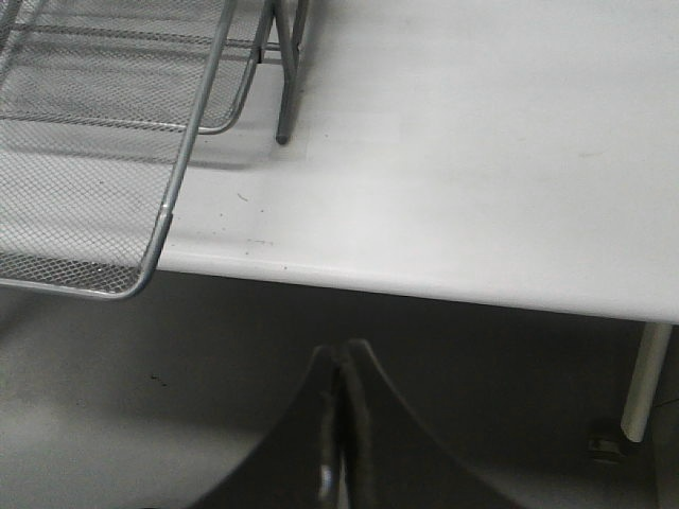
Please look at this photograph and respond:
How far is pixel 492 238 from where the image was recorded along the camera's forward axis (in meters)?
0.387

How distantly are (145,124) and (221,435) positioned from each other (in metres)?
0.839

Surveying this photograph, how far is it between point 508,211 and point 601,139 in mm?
102

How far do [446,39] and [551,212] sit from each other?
0.191m

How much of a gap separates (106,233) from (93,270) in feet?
0.312

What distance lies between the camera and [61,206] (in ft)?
1.385

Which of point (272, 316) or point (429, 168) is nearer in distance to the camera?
point (429, 168)

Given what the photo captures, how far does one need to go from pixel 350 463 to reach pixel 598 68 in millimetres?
463

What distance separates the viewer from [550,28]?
474 millimetres

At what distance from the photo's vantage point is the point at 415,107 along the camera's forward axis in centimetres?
44.4

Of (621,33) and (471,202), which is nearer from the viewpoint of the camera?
(471,202)

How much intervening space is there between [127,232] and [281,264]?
0.125 m

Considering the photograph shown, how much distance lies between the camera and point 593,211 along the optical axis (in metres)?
0.392

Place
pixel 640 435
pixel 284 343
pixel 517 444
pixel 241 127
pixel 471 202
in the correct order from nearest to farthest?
pixel 471 202, pixel 241 127, pixel 640 435, pixel 517 444, pixel 284 343

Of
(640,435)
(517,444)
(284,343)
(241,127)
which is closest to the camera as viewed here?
(241,127)

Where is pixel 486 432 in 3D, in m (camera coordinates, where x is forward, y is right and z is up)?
(1.012, 0.289, -0.365)

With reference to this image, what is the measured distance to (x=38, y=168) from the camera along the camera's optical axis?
44.0 cm

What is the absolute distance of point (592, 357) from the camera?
104.0cm

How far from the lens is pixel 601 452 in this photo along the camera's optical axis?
97.3cm

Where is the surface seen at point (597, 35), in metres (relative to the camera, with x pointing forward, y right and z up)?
(0.467, 0.232, 0.183)

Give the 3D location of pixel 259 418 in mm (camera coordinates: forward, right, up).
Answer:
(1083, -159, -364)

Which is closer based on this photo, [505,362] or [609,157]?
[609,157]

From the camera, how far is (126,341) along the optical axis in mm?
1185
